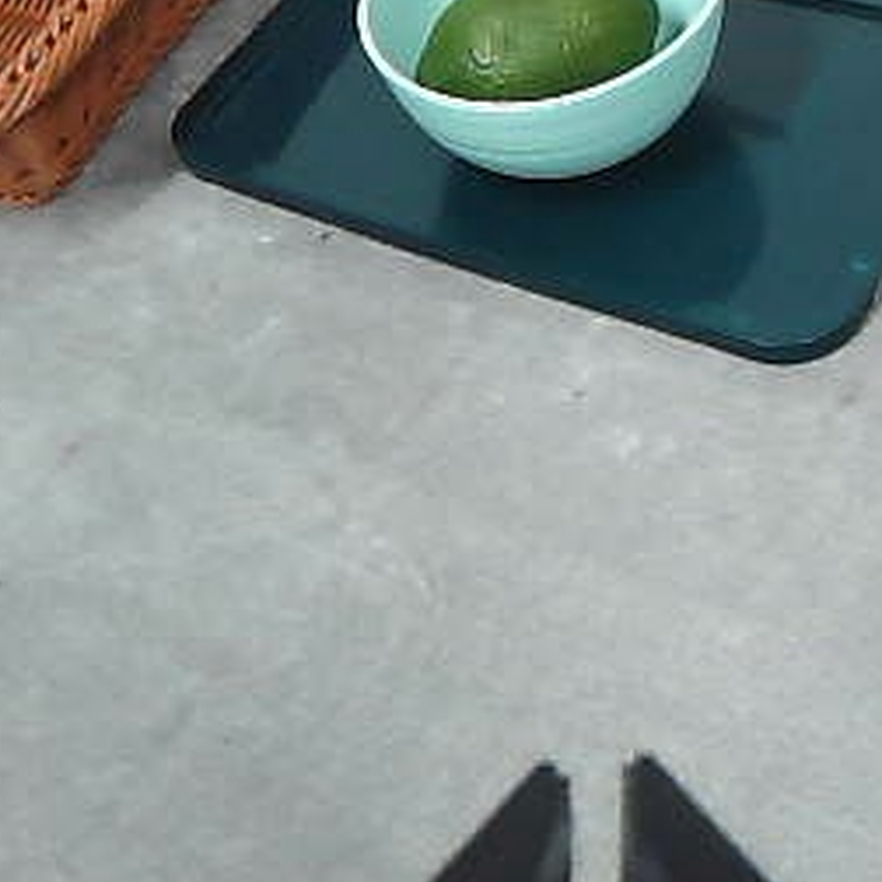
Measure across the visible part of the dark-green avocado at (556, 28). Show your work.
True span ≈ 7.3 cm
Opposite edges: (435, 28), (659, 28)
Apparent span = 659 − 435 = 224 px
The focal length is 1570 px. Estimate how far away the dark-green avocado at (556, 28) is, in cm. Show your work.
Depth = focal length × true span ÷ apparent span = 1570 × 7.3 ÷ 224 = 51.2 cm
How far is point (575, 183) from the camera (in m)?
0.53
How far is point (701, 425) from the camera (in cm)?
46.3
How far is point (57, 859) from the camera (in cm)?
41.0
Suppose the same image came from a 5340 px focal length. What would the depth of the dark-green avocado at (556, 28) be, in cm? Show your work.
Depth = focal length × true span ÷ apparent span = 5340 × 7.3 ÷ 224 = 174.0 cm
